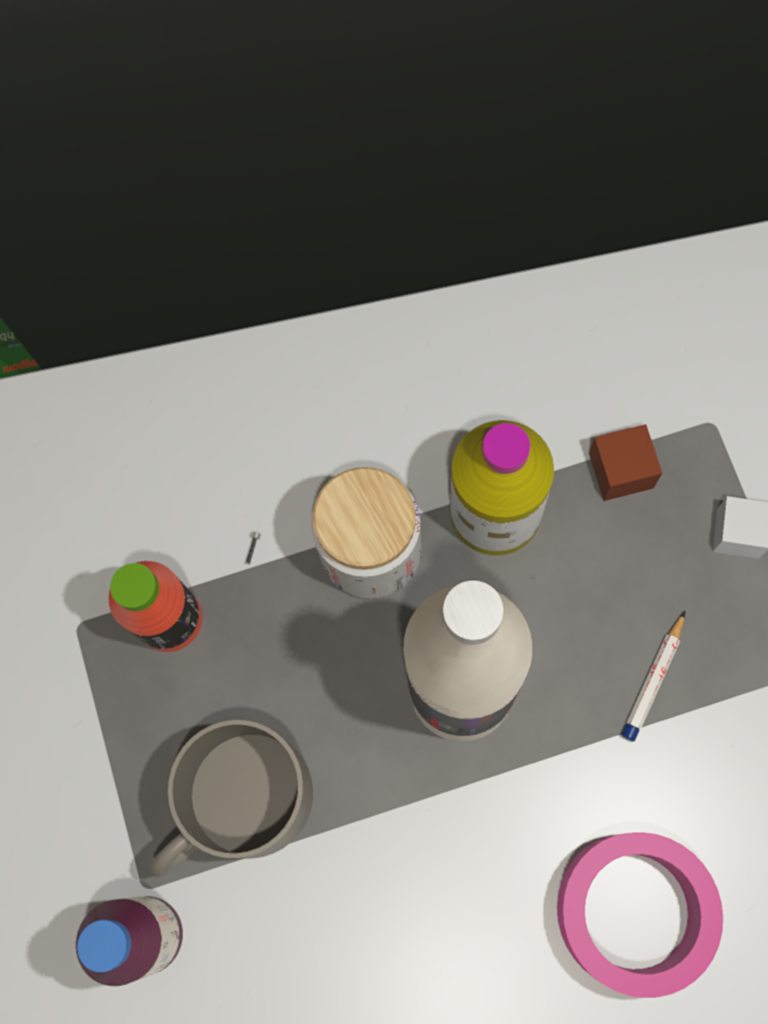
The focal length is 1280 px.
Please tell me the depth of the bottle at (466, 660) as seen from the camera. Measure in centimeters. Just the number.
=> 70.2
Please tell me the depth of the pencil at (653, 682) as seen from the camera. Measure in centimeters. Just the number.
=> 92.0
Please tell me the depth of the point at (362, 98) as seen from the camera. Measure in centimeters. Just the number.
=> 112.0
